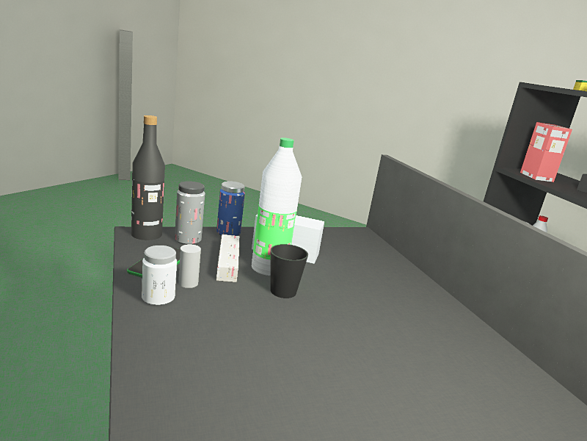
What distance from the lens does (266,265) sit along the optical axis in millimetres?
1044

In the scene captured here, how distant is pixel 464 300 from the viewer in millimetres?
1050

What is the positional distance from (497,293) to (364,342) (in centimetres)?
32.4

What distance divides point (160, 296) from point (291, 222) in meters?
0.329

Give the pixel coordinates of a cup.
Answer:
(286,269)

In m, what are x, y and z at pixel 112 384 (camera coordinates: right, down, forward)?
(-0.266, 0.240, 0.666)

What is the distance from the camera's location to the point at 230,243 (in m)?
1.103

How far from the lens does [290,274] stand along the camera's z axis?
3.078 ft

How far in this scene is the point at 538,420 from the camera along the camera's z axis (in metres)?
0.724

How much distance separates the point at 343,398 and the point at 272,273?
12.75 inches

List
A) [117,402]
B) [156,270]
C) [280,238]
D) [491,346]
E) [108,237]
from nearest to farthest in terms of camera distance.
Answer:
[117,402] → [156,270] → [491,346] → [280,238] → [108,237]

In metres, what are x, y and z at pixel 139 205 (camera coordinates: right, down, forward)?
(-0.374, -0.037, 1.103)

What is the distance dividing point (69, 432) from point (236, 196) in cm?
90.7

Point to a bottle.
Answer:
(147, 186)

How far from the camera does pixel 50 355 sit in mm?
1681

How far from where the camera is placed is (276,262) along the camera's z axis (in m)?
0.934

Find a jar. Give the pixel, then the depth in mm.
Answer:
(158, 275), 844 mm

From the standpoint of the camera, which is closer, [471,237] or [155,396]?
[155,396]

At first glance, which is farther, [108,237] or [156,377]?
[108,237]

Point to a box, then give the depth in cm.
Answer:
[228, 259], 102.4 cm

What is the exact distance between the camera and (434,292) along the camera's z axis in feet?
3.590
